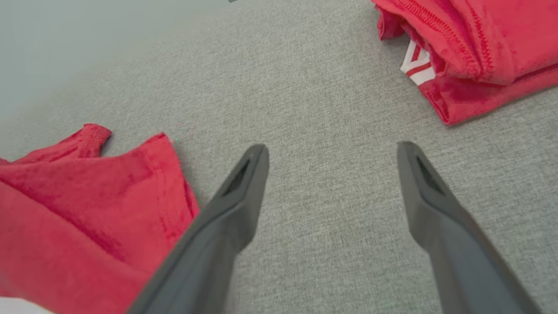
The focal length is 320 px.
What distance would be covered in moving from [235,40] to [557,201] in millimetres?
277

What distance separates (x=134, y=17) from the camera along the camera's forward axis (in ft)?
2.405

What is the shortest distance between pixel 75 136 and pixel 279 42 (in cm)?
20.3

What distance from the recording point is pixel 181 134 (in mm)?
257

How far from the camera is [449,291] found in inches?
2.62

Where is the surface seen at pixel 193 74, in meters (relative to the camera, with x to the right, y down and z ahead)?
(-0.078, -0.077, 0.304)

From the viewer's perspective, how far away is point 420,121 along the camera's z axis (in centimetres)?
17.0

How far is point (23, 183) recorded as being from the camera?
0.735ft

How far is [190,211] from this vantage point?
201 mm

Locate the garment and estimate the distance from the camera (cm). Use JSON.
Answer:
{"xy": [52, 220], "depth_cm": 21.4}

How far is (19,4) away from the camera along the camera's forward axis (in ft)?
2.366

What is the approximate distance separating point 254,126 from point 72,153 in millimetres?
181

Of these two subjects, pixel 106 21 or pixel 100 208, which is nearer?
pixel 100 208

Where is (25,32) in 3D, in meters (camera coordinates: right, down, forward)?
(-0.584, -0.289, 0.776)

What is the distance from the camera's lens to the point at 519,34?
5.72 inches

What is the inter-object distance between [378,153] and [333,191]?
3.2cm

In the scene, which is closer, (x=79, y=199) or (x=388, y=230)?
(x=388, y=230)

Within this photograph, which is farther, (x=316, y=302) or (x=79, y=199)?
(x=79, y=199)
